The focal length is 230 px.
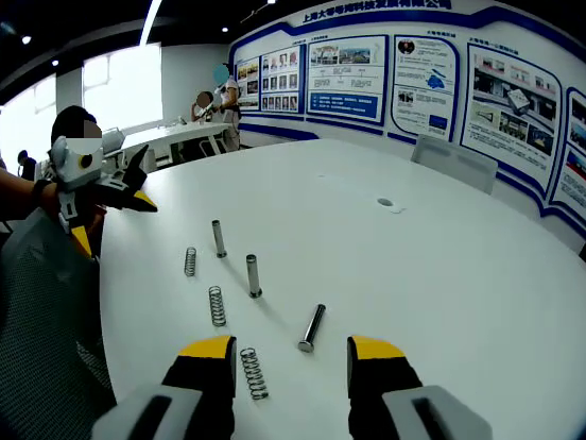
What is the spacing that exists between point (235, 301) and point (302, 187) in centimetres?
37.8

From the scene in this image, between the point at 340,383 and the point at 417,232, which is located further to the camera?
the point at 417,232

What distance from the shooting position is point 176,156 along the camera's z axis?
3.056m

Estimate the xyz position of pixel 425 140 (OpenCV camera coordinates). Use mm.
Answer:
(635, -391, 899)

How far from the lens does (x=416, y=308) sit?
9.48 inches

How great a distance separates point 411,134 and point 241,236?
2.179 metres

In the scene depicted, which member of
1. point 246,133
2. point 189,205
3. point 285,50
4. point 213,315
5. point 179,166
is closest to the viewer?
point 213,315

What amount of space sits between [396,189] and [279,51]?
3.367 m

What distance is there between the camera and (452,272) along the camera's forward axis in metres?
0.297

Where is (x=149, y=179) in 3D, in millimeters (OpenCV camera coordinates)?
(-500, -150, 656)

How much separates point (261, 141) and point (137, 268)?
3981 millimetres

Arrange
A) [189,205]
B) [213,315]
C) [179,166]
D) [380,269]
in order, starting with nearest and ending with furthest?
[213,315] < [380,269] < [189,205] < [179,166]

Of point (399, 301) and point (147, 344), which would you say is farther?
point (399, 301)

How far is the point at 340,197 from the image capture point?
0.527m

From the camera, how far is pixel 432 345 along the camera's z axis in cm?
19.0

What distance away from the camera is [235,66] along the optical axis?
377.0 cm

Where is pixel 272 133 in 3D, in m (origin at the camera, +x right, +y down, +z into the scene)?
(-0.352, -1.488, 3.632)

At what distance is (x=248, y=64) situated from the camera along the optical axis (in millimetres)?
3409

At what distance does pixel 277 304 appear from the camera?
252mm

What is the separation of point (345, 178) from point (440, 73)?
1.855 metres

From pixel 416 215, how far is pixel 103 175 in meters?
0.645

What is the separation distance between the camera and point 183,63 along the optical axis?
129.53 inches

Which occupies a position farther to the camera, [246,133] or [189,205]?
[246,133]
